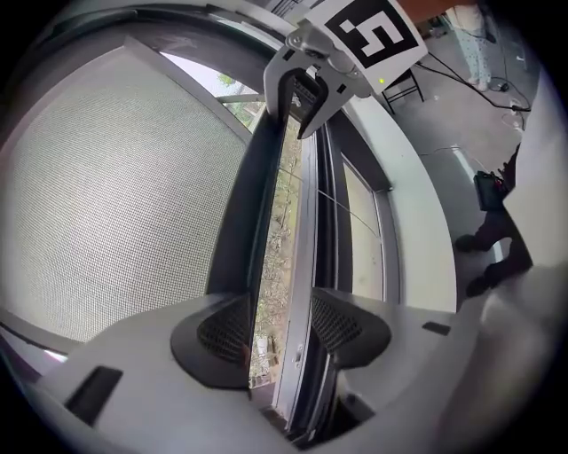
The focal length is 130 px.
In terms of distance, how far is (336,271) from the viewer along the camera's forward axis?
0.551 feet

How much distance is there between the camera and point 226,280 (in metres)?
0.092

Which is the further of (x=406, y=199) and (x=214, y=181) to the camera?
(x=406, y=199)

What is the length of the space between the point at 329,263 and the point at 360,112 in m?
1.754

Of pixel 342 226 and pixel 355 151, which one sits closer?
pixel 342 226

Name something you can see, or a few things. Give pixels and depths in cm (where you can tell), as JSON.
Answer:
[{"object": "silver strip", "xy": [307, 230]}, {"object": "grey mesh screen", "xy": [115, 185]}, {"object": "rail", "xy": [253, 204], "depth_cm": 11.4}]

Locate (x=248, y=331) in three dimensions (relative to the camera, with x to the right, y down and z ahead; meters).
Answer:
(-0.025, 0.078, 0.082)

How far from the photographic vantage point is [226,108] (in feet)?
1.248

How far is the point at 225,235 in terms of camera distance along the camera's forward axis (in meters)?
0.097

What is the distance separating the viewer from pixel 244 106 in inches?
15.41

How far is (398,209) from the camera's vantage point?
0.651m

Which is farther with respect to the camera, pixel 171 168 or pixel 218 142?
pixel 218 142

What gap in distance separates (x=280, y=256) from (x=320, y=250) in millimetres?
1507

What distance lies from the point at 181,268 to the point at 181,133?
1.269ft

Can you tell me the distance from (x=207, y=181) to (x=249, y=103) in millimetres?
329

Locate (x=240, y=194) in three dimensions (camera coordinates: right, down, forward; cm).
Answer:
(-3.6, -2.6, 10.8)

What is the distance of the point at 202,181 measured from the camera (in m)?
0.355

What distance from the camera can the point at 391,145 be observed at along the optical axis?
75.5 cm
